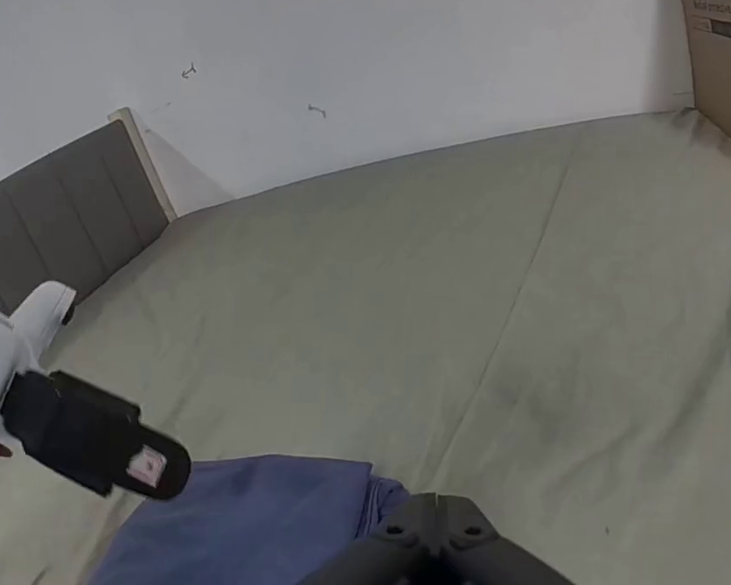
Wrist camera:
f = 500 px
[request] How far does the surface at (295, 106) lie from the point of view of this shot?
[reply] 1244mm
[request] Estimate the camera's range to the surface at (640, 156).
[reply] 761mm
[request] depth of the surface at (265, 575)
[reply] 314mm
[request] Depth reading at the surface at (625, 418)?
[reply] 338mm
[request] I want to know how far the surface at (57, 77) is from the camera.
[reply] 1370mm
